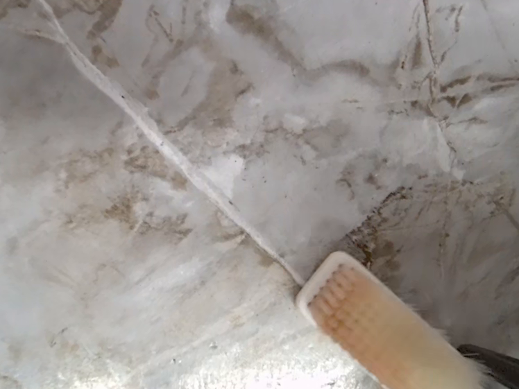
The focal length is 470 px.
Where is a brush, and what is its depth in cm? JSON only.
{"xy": [400, 349], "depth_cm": 19.7}
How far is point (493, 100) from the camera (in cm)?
22.7
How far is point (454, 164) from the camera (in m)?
0.227
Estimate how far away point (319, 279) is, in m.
0.213
